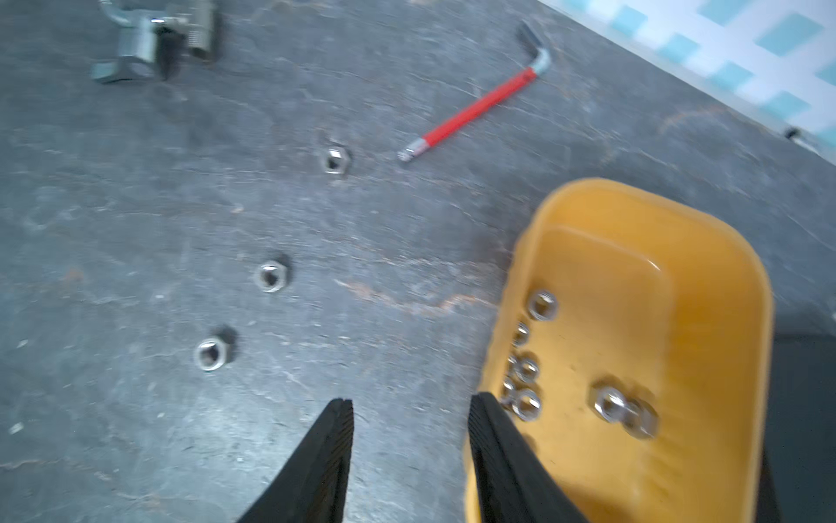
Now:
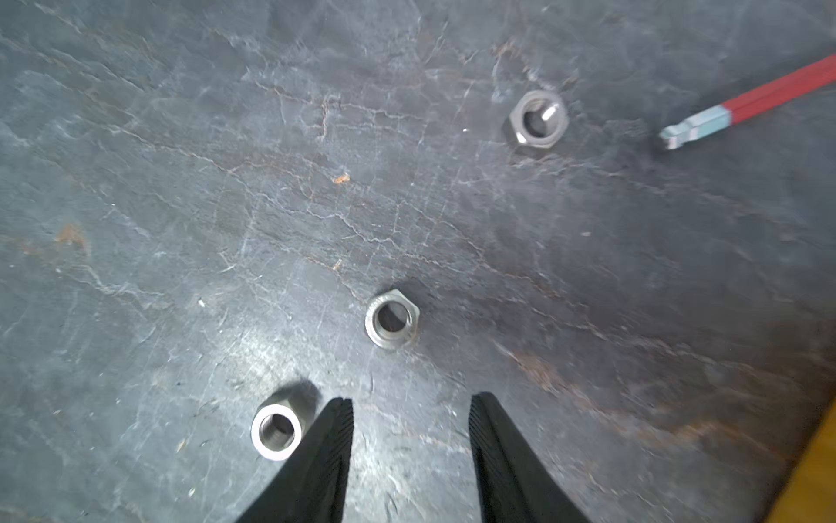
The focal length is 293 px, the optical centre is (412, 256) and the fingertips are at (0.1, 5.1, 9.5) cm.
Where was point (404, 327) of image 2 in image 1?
[277, 280]
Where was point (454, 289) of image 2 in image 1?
[308, 256]
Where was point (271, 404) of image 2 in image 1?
[205, 339]
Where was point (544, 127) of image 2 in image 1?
[340, 163]
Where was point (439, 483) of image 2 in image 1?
[315, 368]
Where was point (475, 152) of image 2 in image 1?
[310, 182]
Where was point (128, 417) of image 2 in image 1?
[116, 377]
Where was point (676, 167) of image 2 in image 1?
[413, 170]
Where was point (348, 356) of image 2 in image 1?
[251, 307]
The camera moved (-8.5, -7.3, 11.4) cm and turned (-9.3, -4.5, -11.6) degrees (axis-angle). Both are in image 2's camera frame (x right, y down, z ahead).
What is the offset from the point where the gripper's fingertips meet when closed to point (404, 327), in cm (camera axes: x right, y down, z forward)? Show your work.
Same point in image 1: (277, 280)
Lens distortion: small
Without the rotation = (277, 280) rotated by (9.3, 4.5, 11.6) degrees = (306, 208)
Shift in y = 208 − 327 = -119 px
Pixels from centre = 208 − 256 = -48 px
Depth = (focal length × move down − pixels from centre × move ahead) ÷ shift = (293 × (-7.3) − (-48) × 11.4) ÷ (-119) = (-2138.9 − (-547.2)) ÷ (-119) = -1591.7 ÷ (-119) = 13.4 cm
Right of the camera ≈ -0.4 cm
Down from the camera ≈ 3.0 cm
From the fingertips = (right, down, depth) − fingertips = (-0.4, 3.0, 13.4) − (0.1, 5.1, 9.5) = (-0.5, -2.1, 3.9) cm
Is that point where the fingertips would close? no
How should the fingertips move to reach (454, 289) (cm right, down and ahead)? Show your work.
Same point in image 1: (308, 256)
Lens distortion: small
Without the rotation = (308, 256) rotated by (9.3, 4.5, 11.6) degrees = (338, 190)
Shift in x = 338 − 454 = -116 px
Pixels from centre = 338 − 412 = -74 px
Depth = (focal length × move right − pixels from centre × move ahead) ÷ shift = (293 × (-8.5) − (-74) × 11.4) ÷ (-116) = (-2490.5 − (-843.6)) ÷ (-116) = -1646.9 ÷ (-116) = 14.2 cm
Right of the camera = (x − centre x) × depth ÷ focal length = (454 − 412) × 14.2 ÷ 293 = 2.0 cm
Down from the camera = (y − centre y) × depth ÷ focal length = (289 − 256) × 14.2 ÷ 293 = 1.6 cm
From the fingertips = (right, down, depth) − fingertips = (2.0, 1.6, 14.2) − (0.1, 5.1, 9.5) = (1.9, -3.5, 4.7) cm
Is that point where the fingertips would close? no
